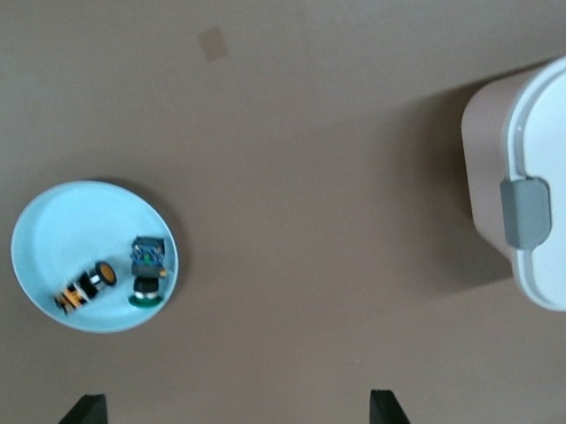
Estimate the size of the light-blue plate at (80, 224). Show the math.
Physical span ≈ 18.7 cm
Edge pixels: (12, 256), (177, 256)
Apparent span = 177 - 12 = 165 px
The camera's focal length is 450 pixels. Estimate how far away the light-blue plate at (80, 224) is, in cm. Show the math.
Depth = focal length * physical span / apparent span = 450 * 18.7 / 165 = 51.0 cm
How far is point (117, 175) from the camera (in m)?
0.493
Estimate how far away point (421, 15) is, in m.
0.462
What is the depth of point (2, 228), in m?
0.503
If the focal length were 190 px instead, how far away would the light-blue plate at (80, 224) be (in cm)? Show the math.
Depth = focal length * physical span / apparent span = 190 * 18.7 / 165 = 21.5 cm
